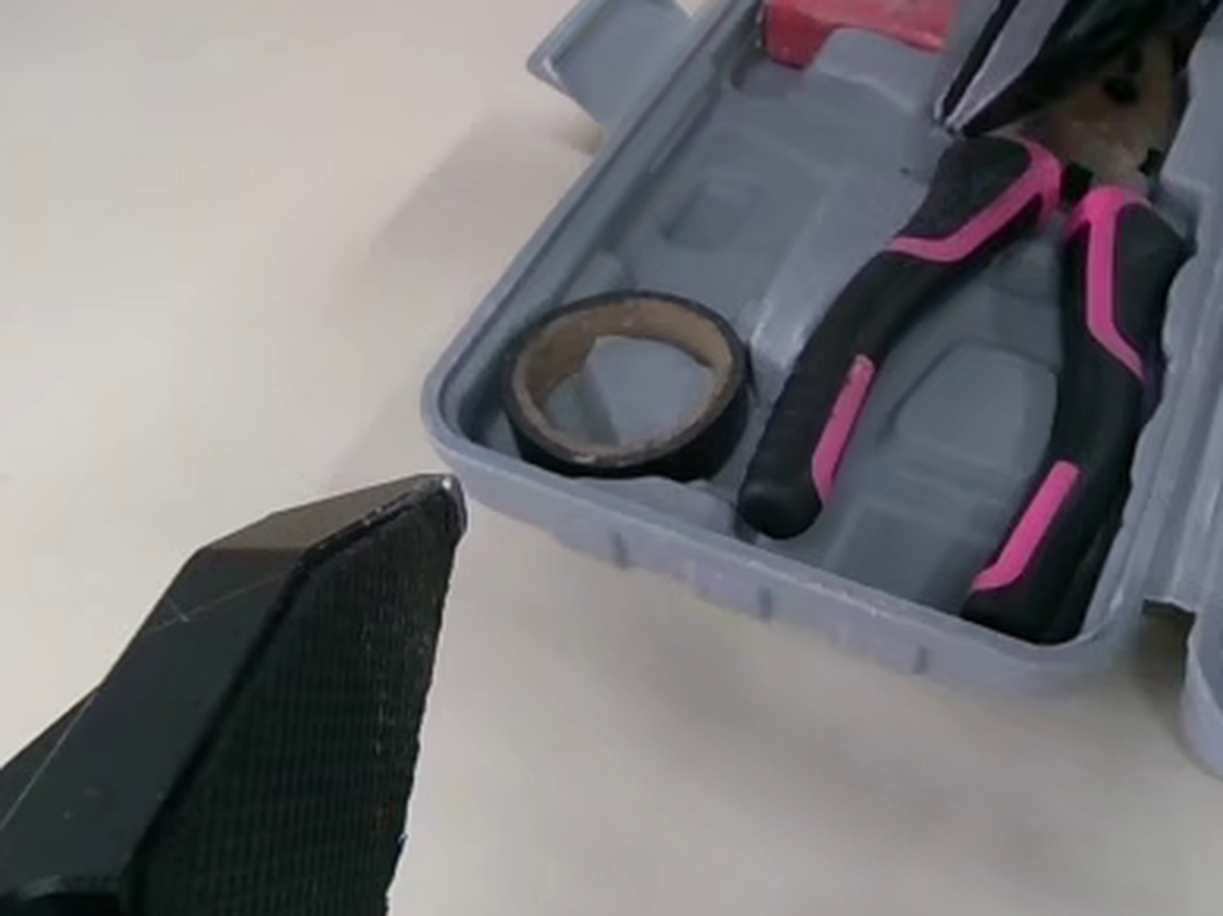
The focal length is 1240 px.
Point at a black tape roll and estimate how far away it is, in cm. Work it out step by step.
Location: (559, 343)
Edges: (503, 381), (744, 388)
Size in pixels = √((744 − 503)² + (388 − 381)²) = 241 px
Real size ≈ 4.1 cm
Distance = focal length × real size ÷ size in pixels = 1240 × 4.1 ÷ 241 = 21.1 cm
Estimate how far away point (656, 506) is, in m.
0.196
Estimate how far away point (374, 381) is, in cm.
22.8
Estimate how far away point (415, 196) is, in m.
0.260
